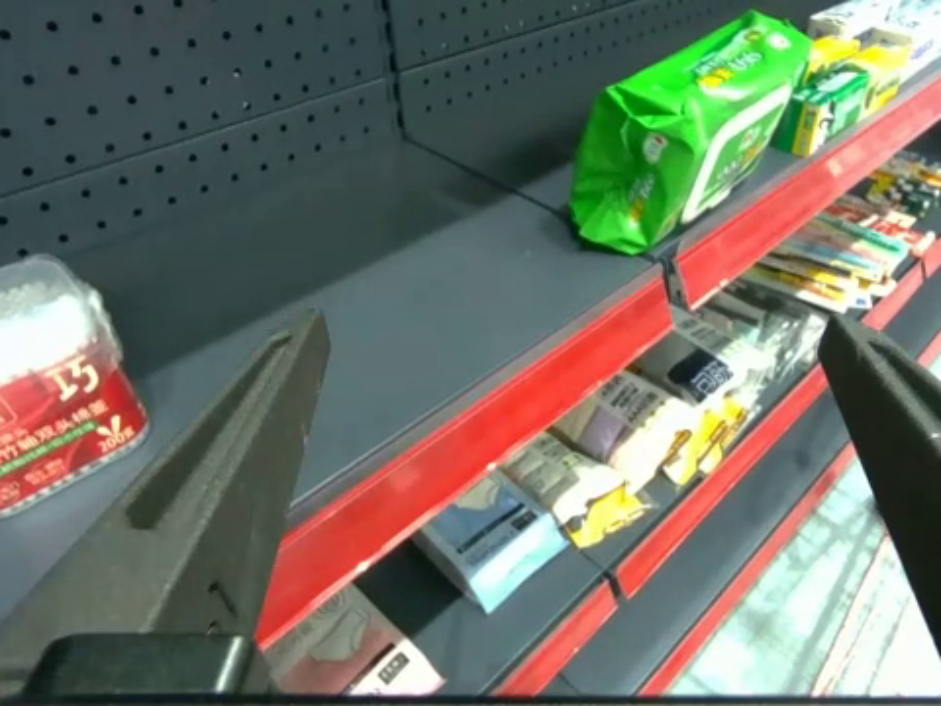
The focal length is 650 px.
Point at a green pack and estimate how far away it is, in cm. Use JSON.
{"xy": [689, 128], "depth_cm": 37.3}
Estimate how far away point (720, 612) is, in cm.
112.1
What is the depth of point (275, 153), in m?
0.544
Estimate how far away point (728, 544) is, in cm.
117.7
